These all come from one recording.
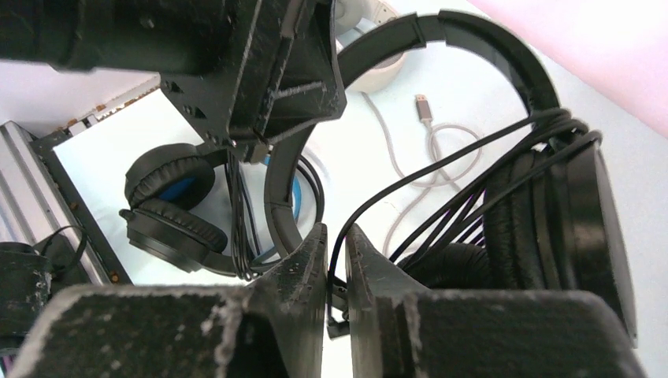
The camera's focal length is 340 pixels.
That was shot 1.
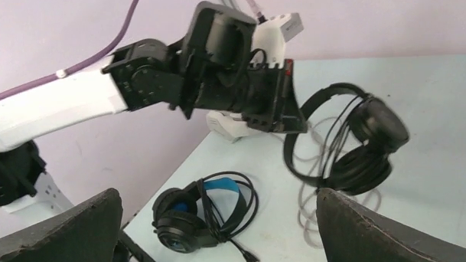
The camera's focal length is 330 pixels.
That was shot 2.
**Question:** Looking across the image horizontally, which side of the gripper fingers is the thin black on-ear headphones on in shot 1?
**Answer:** right

